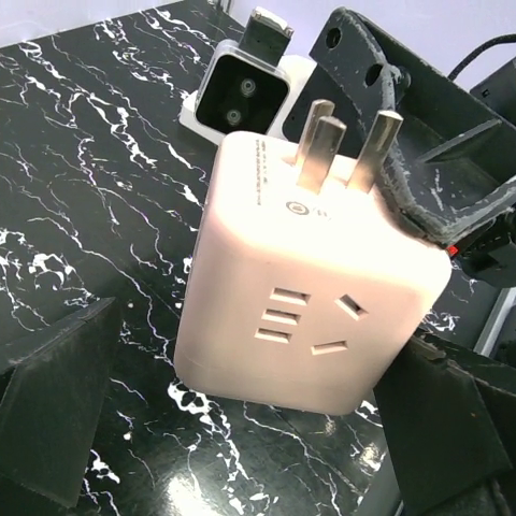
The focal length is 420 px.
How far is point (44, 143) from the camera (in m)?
0.505
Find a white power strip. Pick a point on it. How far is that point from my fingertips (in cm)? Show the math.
Where the fingertips would meet: pixel (240, 316), depth ≈ 14.9 cm
White power strip: pixel (310, 290), depth ≈ 9.0 cm
Forward = object depth - fingertip depth = 9.0 - 14.9 = -5.9 cm
Right of the fingertips ≈ 1.6 cm
Down from the fingertips ≈ -1.3 cm
Distance = sqrt(forward^2 + right^2 + down^2) = sqrt((-5.9)^2 + 1.6^2 + (-1.3)^2) = 6.2 cm
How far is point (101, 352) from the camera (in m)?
0.097
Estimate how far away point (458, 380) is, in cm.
8.2
